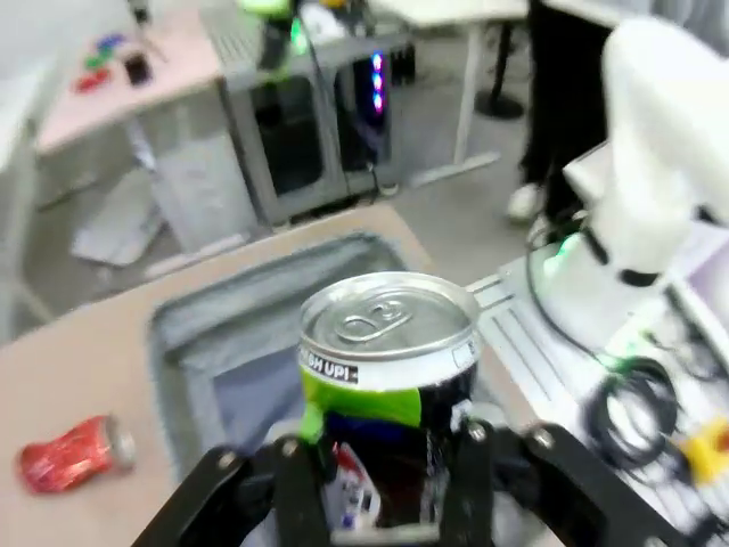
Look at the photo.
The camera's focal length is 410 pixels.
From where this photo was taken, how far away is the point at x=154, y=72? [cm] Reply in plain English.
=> The point at x=154, y=72 is at a depth of 111.6 centimeters.
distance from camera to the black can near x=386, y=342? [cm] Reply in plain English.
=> The distance between the lens and the black can near x=386, y=342 is 10.9 centimeters.
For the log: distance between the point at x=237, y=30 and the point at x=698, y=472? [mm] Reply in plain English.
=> The vector from the point at x=237, y=30 to the point at x=698, y=472 has a length of 1787 millimeters.
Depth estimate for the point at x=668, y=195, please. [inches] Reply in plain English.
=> Relative to the camera, the point at x=668, y=195 sits at a depth of 12.3 inches.
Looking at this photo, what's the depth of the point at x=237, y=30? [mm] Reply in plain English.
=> From the lens, the point at x=237, y=30 is about 1324 millimeters away.
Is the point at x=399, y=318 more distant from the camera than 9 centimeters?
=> yes
